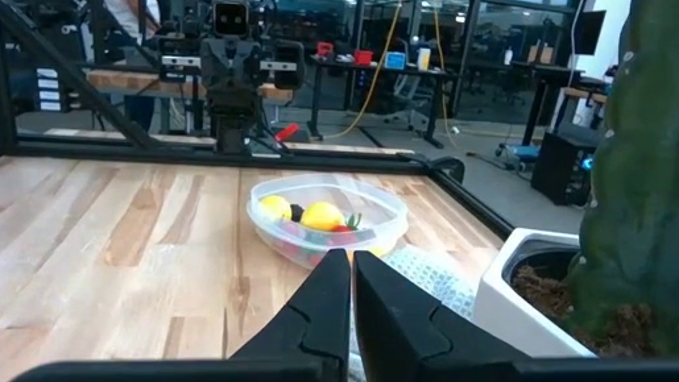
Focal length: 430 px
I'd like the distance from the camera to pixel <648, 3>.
about 15 centimeters
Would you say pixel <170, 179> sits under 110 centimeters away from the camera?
yes
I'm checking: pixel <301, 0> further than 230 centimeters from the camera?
yes
